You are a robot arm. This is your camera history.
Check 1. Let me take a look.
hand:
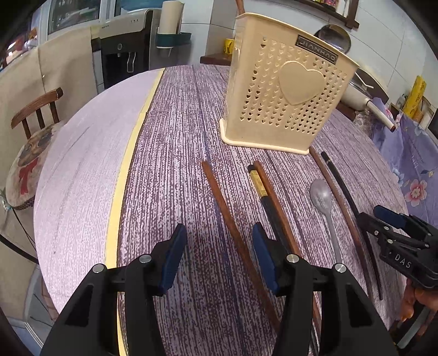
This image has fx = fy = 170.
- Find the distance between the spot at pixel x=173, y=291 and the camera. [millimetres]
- About 97 millimetres.
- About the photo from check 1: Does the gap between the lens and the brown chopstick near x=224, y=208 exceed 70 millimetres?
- Yes.
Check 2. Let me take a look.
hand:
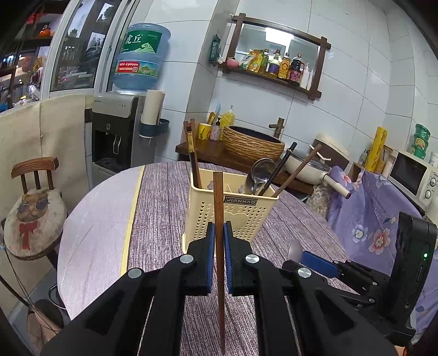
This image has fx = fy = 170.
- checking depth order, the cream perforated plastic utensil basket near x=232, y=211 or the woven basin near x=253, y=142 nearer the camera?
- The cream perforated plastic utensil basket.
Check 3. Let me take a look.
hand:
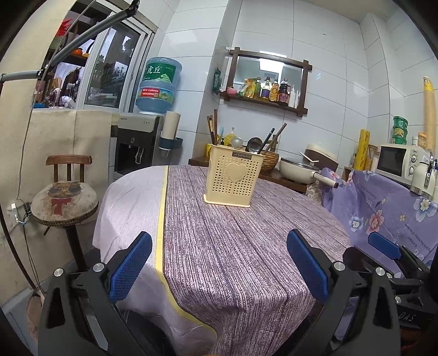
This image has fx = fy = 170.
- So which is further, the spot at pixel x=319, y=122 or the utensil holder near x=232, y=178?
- The spot at pixel x=319, y=122.
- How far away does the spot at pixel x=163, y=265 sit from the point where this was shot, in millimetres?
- About 204 millimetres.
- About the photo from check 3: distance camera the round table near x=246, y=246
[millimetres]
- About 290 millimetres.
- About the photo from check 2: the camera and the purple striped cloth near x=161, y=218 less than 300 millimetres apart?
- No.
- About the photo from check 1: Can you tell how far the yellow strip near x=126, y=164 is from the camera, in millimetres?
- About 158 millimetres.
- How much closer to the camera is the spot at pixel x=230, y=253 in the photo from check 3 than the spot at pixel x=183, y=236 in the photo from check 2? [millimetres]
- 73 millimetres.
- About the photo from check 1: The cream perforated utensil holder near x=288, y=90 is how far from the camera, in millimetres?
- About 143 millimetres.
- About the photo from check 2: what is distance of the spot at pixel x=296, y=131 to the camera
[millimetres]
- About 1115 millimetres.
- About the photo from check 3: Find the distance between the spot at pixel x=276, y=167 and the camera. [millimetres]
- About 1306 millimetres.
